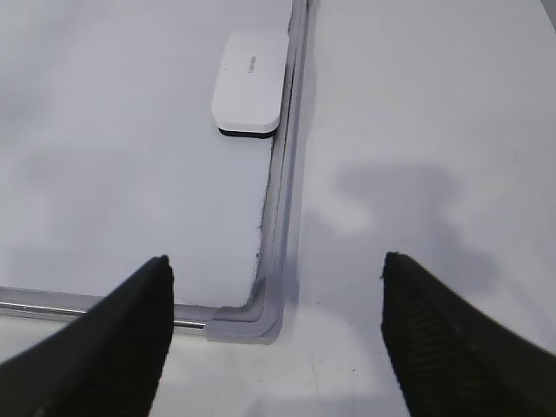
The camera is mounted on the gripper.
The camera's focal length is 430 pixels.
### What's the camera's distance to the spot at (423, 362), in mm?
I'd estimate 93mm.

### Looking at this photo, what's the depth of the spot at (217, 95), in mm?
381mm or so.

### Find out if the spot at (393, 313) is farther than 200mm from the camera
No

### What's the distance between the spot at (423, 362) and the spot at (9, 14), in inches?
23.3in

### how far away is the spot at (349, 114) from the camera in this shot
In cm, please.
Roughly 41.7cm from the viewpoint.

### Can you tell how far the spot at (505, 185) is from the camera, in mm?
Somewhere near 369mm.

